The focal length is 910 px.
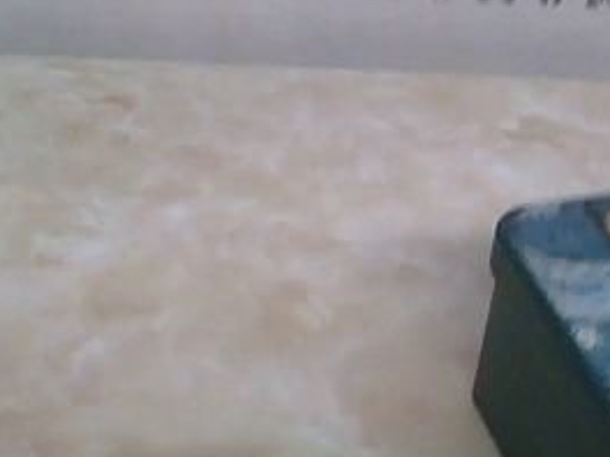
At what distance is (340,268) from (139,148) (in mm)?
124

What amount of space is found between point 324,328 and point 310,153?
117 mm

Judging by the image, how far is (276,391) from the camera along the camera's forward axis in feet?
1.04

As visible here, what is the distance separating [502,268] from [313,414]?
0.09m

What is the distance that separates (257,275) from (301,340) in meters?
0.04

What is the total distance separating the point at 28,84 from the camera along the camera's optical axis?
0.48 metres

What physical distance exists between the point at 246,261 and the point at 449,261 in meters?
0.08

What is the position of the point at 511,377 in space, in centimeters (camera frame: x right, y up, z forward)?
(6.3, -4.5, 27.4)

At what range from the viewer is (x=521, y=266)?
258 mm

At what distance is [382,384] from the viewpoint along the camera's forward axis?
12.58 inches

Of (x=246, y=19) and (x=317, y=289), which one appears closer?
(x=317, y=289)

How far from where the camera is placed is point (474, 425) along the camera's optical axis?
305 millimetres

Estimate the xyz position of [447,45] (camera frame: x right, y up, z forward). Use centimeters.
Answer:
(7.9, 10.2, 50.2)

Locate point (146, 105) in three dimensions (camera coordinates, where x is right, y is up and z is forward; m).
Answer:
(-0.079, 0.062, 0.462)

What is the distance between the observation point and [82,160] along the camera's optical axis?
1.389 feet

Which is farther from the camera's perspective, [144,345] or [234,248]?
[234,248]

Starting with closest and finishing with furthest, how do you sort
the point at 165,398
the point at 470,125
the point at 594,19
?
the point at 165,398 → the point at 470,125 → the point at 594,19

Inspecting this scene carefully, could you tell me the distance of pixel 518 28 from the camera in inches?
19.53

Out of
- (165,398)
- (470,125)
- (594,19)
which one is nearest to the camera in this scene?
(165,398)

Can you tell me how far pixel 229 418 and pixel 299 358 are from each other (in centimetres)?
3.6

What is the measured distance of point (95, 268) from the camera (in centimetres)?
36.5

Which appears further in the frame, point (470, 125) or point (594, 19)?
point (594, 19)

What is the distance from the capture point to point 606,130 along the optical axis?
45.4 cm
